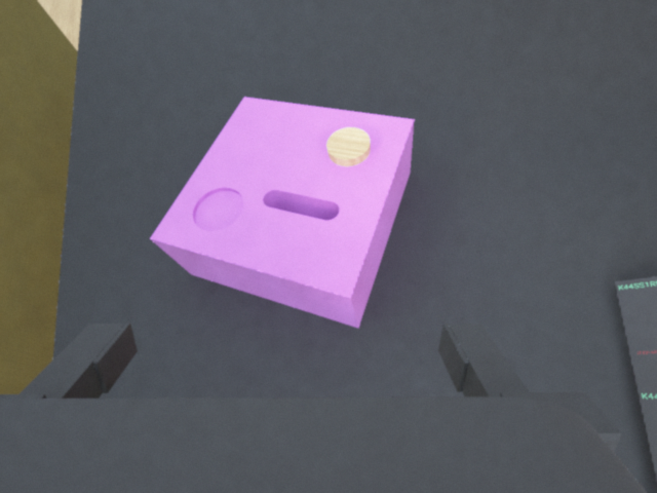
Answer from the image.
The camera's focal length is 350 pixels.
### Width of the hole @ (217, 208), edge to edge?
4.2 cm

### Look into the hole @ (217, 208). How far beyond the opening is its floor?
0.4 cm

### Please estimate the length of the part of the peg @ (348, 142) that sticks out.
0.8 cm

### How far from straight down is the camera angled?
30 degrees

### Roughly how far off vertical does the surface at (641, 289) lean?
53 degrees

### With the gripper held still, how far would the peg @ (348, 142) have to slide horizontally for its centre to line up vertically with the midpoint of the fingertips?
18.0 cm

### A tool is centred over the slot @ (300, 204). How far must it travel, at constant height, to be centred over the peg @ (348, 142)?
6.4 cm

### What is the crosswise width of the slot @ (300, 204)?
1.7 cm

